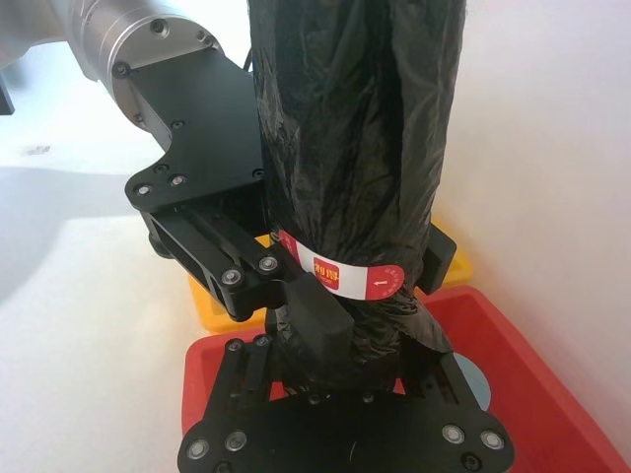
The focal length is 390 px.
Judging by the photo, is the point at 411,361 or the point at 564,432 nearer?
the point at 411,361

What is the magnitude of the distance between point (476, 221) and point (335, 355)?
0.286 meters

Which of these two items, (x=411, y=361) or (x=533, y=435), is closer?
(x=411, y=361)

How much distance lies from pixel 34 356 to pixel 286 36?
361 millimetres

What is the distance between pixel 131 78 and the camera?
16.2 cm

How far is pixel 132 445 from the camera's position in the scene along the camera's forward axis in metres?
0.274

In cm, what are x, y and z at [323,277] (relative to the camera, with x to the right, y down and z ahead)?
(0.2, 1.2, 11.1)

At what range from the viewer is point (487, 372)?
298 mm

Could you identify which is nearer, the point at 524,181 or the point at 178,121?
the point at 178,121

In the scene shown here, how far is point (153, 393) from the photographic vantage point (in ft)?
0.992

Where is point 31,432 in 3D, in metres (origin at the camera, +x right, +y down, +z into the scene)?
(-0.205, 0.141, 0.275)

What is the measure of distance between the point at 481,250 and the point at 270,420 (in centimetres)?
29.6

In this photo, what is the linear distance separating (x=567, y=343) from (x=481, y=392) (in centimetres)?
10.1

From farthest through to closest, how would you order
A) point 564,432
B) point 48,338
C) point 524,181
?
point 48,338
point 524,181
point 564,432

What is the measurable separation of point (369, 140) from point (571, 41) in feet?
0.793

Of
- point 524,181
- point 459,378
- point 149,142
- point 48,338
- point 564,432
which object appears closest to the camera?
point 459,378

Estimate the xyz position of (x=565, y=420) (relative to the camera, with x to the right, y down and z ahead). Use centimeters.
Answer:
(15.5, 11.6, 24.0)

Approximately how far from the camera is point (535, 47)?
0.878ft

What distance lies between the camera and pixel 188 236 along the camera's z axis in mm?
106

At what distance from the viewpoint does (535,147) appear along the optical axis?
0.281 metres

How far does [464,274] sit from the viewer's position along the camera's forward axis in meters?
0.327

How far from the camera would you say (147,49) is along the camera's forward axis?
16.5cm

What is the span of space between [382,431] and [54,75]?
34.28 inches
